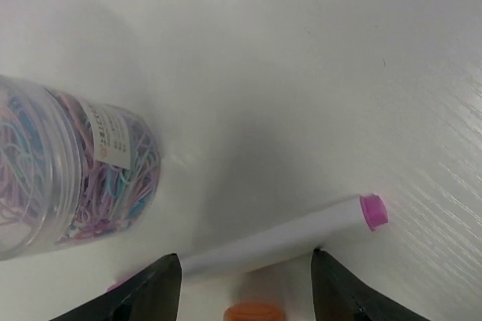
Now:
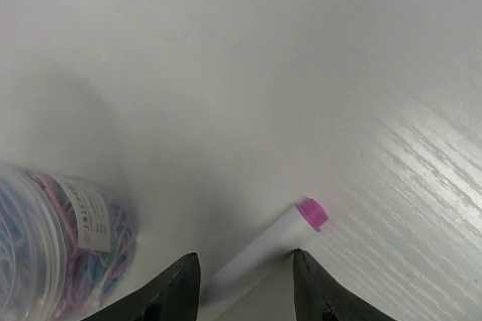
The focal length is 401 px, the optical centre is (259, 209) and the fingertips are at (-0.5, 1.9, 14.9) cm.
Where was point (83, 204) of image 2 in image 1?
[101, 121]
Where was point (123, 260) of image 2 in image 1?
[148, 182]
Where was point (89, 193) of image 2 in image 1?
[110, 113]
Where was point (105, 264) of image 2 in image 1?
[127, 181]
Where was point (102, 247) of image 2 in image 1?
[121, 164]
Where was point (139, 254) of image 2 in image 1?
[165, 179]
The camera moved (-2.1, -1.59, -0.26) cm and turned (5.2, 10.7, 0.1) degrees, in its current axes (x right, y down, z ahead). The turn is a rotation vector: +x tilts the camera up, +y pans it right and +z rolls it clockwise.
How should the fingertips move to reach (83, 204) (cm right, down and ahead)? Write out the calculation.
Match in image 1: (101, 121)
Lens distortion: small
Corrected for the turn = (101, 121) rotated by (-5.2, -10.7, -0.1) degrees = (10, 152)
Shift in x = 10 − 83 = -73 px
Pixels from centre = 10 − 259 = -249 px
Depth = (focal length × move right − pixels from centre × move ahead) / shift = (401 × (-2.1) − (-249) × (-0.26)) / (-73) = (-842.1 − 64.74) / (-73) = -906.84 / (-73) = 12.4 cm
Right of the camera = (x − centre x) × depth / focal length = (83 − 259) × 12.4 / 401 = -5.4 cm
Down from the camera = (y − centre y) × depth / focal length = (204 − 209) × 12.4 / 401 = -0.2 cm
From the fingertips = (right, down, depth) − fingertips = (-5.4, -0.2, 12.4) − (-0.5, 1.9, 14.9) = (-4.9, -2.1, -2.5) cm
Between the fingers? no
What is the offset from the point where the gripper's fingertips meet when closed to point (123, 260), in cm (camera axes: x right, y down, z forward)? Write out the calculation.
Match in image 1: (148, 182)
Lens distortion: small
Corrected for the turn = (148, 182) rotated by (-5.2, -10.7, -0.1) degrees = (62, 218)
Shift in x = 62 − 123 = -61 px
Pixels from centre = 62 − 259 = -197 px
Depth = (focal length × move right − pixels from centre × move ahead) / shift = (401 × (-2.1) − (-197) × (-0.26)) / (-61) = (-842.1 − 51.22) / (-61) = -893.32 / (-61) = 14.6 cm
Right of the camera = (x − centre x) × depth / focal length = (123 − 259) × 14.6 / 401 = -5.0 cm
Down from the camera = (y − centre y) × depth / focal length = (260 − 209) × 14.6 / 401 = 1.9 cm
From the fingertips = (right, down, depth) − fingertips = (-5.0, 1.9, 14.6) − (-0.5, 1.9, 14.9) = (-4.5, 0.0, -0.3) cm
Between the fingers? maybe
